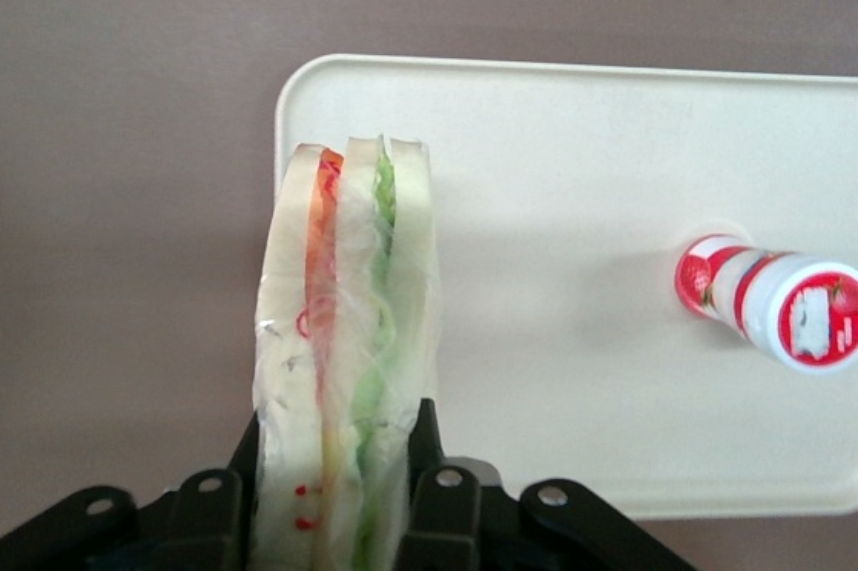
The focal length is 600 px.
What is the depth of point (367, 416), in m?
0.136
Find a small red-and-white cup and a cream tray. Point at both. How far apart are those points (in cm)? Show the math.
Small red-and-white cup: pixel (777, 306), depth ≈ 26.4 cm
Cream tray: pixel (579, 234), depth ≈ 33.6 cm
Difference across the image ≈ 7.2 cm
Depth difference = 33.6 − 26.4 = 7.2 cm
Distance = √(difference across the image² + depth difference²) = √(7.2² + 7.2²) = 10.2 cm
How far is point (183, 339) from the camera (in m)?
0.329
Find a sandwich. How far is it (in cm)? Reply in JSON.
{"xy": [350, 343], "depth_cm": 14.8}
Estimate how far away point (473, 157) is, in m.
0.325
